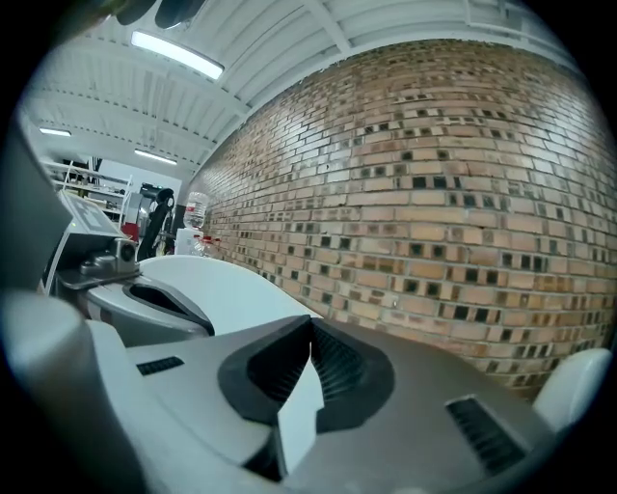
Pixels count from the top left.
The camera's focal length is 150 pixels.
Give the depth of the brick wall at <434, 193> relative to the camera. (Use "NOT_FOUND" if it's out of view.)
38.8 cm.
